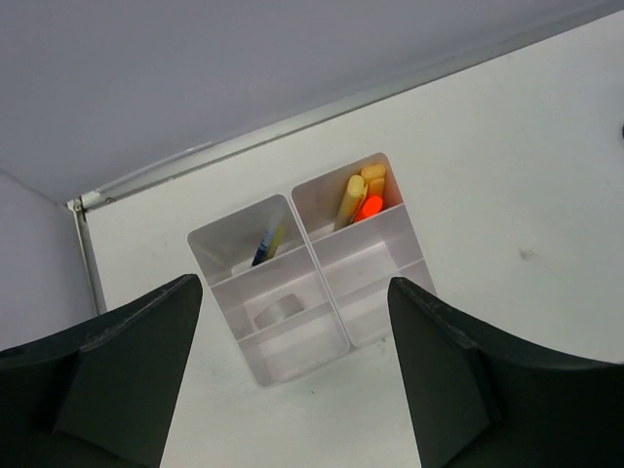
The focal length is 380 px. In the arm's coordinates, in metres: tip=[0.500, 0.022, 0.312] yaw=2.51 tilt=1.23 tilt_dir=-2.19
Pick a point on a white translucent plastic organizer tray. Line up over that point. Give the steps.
White translucent plastic organizer tray: pixel (338, 272)
Going straight down, the gripper lands at: (318, 344)
Offset right in the image ≈ 0.025 m
Offset up in the image ≈ 0.080 m
Image right, in the arm's axes = (cos(yaw), sin(yaw)) = (cos(2.51), sin(2.51)) = (-0.807, 0.590)
Image up, in the arm's axes = (-sin(yaw), cos(yaw)) = (-0.590, -0.807)
Move = offset right × image right + offset up × image up = 0.025 × (-0.807, 0.590) + 0.080 × (-0.590, -0.807) = (-0.067, -0.050) m
Goal = tip + move = (0.500, 0.022) + (-0.067, -0.050) = (0.433, -0.028) m
Length of the move = √((-0.067)² + (-0.050)²) = 0.084 m
Lined up before the move (within 0.02 m)? 0.084 ≥ 0.02, so no
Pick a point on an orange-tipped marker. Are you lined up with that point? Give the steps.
Orange-tipped marker: pixel (373, 204)
Going straight down, the gripper lands at: (318, 344)
Offset right in the image ≈ 0.056 m
Offset up in the image ≈ 0.117 m
Image right, in the arm's axes = (cos(yaw), sin(yaw)) = (cos(2.51), sin(2.51)) = (-0.807, 0.590)
Image up, in the arm's axes = (-sin(yaw), cos(yaw)) = (-0.590, -0.807)
Move = offset right × image right + offset up × image up = 0.056 × (-0.807, 0.590) + 0.117 × (-0.590, -0.807) = (-0.114, -0.061) m
Goal = tip + move = (0.500, 0.022) + (-0.114, -0.061) = (0.386, -0.039) m
Length of the move = √((-0.114)² + (-0.061)²) = 0.129 m
Lined up (within 0.02 m)? 0.129 ≥ 0.02, so no
